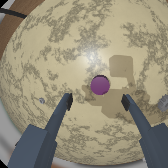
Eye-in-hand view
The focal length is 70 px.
- please estimate depth for the nut at column 42, row 99
- Depth: 0.220 m.
- Please verify whether the lens is less than 0.2 m from the cap at column 100, row 85. (yes/no)
- Yes.
- Which one's further back, the point at column 126, row 121 or the gear at column 163, row 102?
- Probably the point at column 126, row 121.
